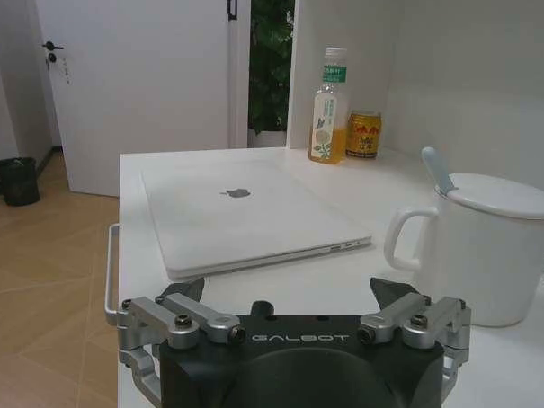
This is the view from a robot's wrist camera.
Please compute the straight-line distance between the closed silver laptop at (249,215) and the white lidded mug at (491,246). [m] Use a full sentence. The closed silver laptop at (249,215) and the white lidded mug at (491,246) sit about 0.241 metres from each other.
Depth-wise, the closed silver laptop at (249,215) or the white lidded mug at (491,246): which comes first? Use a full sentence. Checking the closed silver laptop at (249,215) against the white lidded mug at (491,246), the one with less depth is the white lidded mug.
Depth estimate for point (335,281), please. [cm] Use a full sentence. In camera coordinates, point (335,281) has a depth of 31.5 centimetres.
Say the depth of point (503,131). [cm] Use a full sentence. Measured from the camera, point (503,131) is 56.1 centimetres away.
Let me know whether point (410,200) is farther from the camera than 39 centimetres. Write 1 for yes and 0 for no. 1
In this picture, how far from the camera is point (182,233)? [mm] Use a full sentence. Point (182,233) has a depth from the camera of 358 millimetres.
